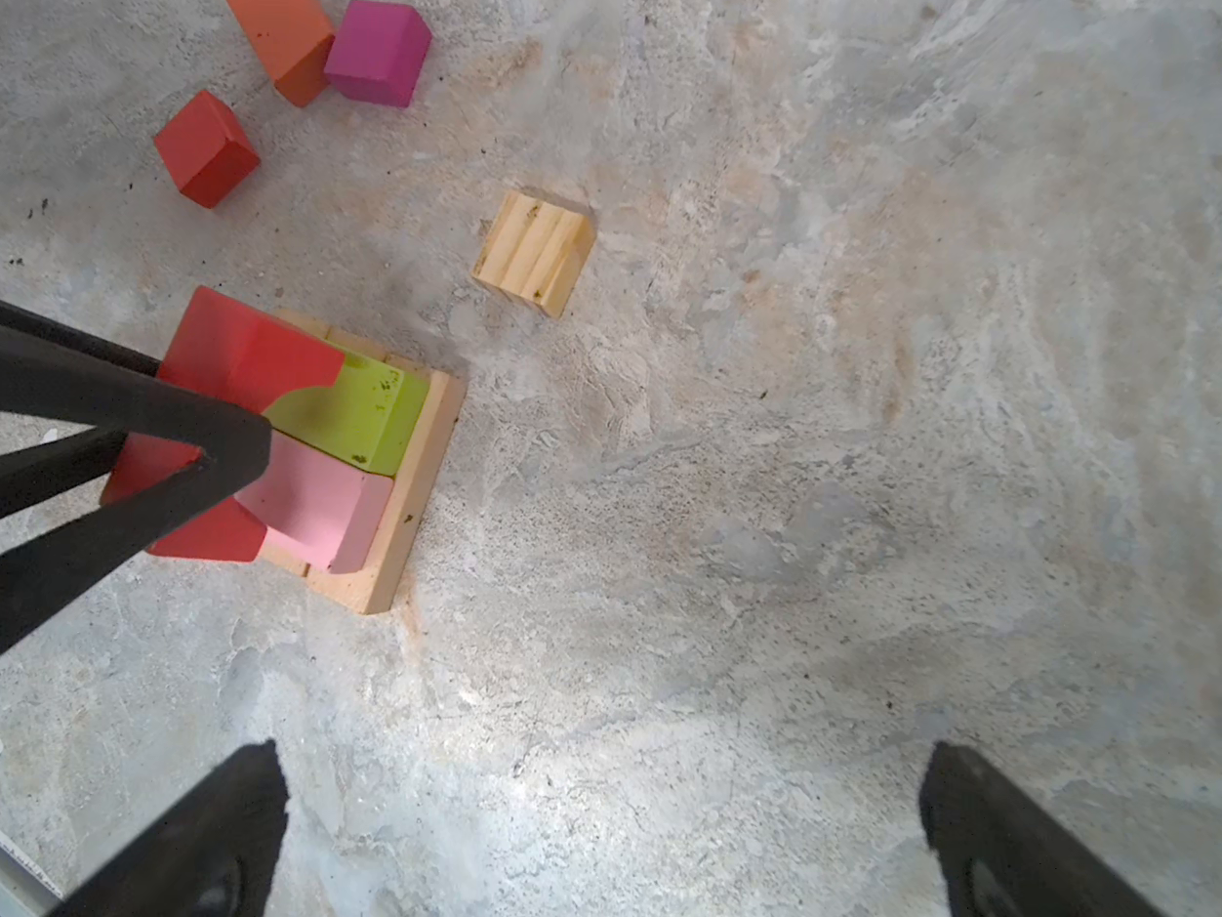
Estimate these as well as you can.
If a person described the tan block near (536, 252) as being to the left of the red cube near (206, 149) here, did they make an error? yes
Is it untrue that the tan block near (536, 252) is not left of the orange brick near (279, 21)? no
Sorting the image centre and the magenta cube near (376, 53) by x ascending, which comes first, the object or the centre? the object
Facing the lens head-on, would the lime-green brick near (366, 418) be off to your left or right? right
